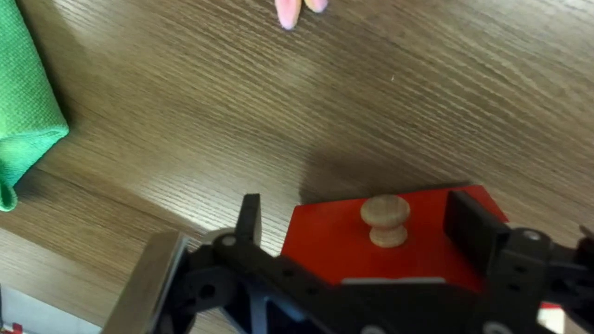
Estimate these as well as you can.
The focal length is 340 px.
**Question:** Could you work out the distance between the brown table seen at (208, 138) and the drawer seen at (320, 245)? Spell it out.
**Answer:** ten centimetres

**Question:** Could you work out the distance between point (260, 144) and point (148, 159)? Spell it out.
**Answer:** eight centimetres

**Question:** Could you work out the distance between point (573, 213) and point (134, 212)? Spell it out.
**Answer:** thirty centimetres

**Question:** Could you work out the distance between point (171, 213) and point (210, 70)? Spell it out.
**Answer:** twelve centimetres

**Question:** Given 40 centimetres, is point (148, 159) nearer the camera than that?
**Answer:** yes

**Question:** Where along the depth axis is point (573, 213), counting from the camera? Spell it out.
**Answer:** twenty-one centimetres

